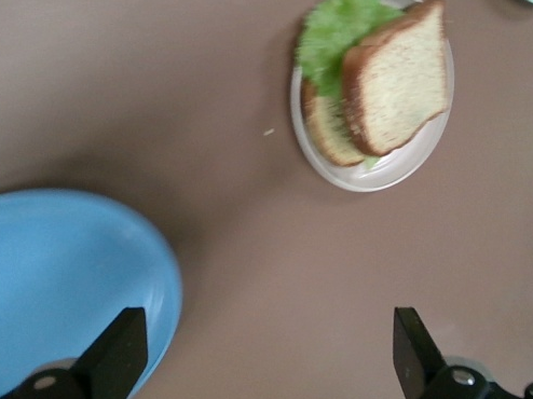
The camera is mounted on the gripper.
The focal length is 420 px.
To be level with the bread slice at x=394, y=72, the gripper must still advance 0.215 meters.
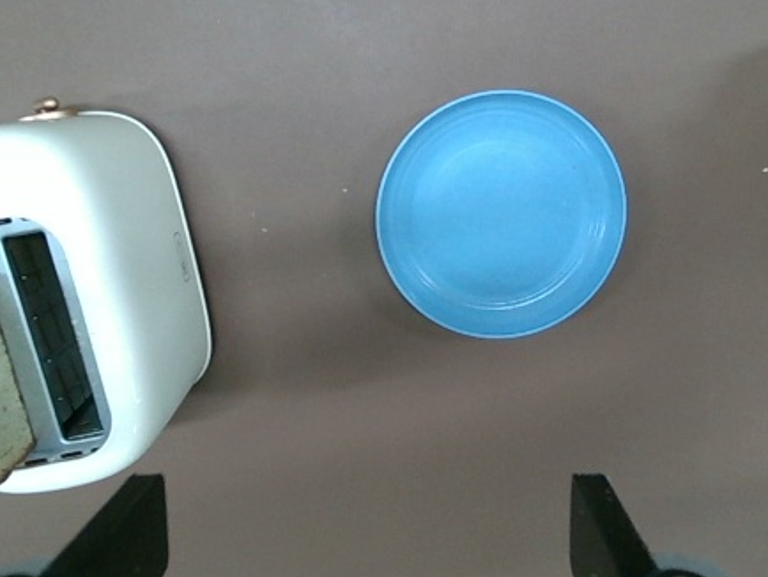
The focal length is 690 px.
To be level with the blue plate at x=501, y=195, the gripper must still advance 0.396 meters.
